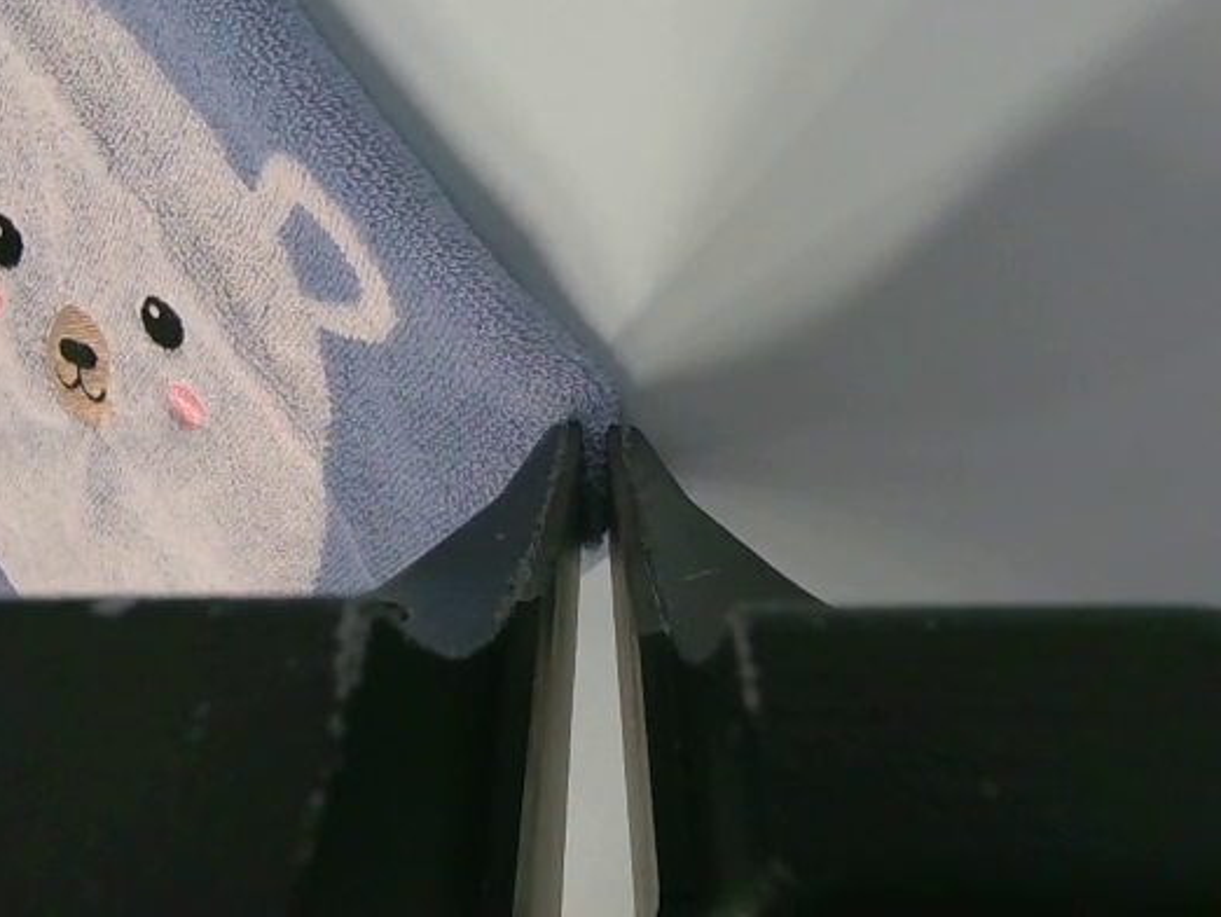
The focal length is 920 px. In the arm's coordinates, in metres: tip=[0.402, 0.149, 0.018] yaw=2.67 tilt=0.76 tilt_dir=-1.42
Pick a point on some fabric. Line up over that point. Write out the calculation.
Fabric: pixel (171, 319)
Where the gripper would land: (588, 465)
Gap right in the image ≈ -0.101 m
Gap up in the image ≈ 0.013 m
Image right, in the arm's axes = (cos(yaw), sin(yaw)) = (cos(2.67), sin(2.67)) = (-0.891, 0.454)
Image up, in the arm's axes = (-sin(yaw), cos(yaw)) = (-0.454, -0.891)
Move = gap right * image right + gap up * image up = -0.101 * (-0.891, 0.454) + 0.013 * (-0.454, -0.891) = (0.084, -0.057) m
Target = tip + move = (0.402, 0.149) + (0.084, -0.057) = (0.486, 0.092) m
Length of the move = sqrt(0.084^2 + (-0.057)^2) = 0.102 m
Already lined up (within 0.02 m)? 0.102 >= 0.02, so no
